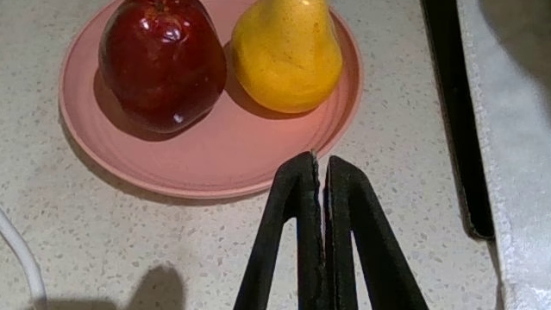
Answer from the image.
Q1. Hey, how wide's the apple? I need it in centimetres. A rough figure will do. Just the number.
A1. 7

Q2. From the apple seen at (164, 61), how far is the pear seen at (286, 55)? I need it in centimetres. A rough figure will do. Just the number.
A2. 7

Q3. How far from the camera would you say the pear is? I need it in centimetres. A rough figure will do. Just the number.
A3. 32

